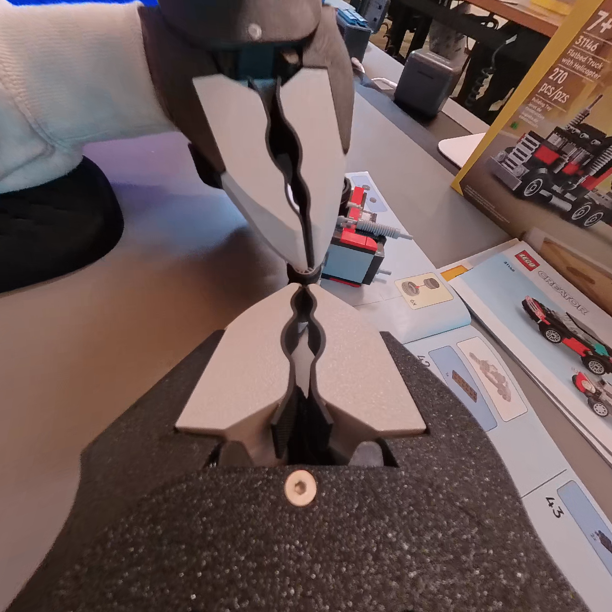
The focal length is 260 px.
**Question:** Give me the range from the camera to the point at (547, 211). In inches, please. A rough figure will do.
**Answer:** roughly 10 in

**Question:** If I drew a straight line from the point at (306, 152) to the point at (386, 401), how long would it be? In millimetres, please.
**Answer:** roughly 112 mm

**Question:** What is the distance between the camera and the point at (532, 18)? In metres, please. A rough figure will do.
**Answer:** roughly 1.04 m

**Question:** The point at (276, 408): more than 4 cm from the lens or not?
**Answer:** yes

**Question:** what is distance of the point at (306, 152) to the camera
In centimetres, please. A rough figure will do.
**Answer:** roughly 12 cm

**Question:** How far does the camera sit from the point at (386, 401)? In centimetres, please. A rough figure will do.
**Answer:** roughly 7 cm

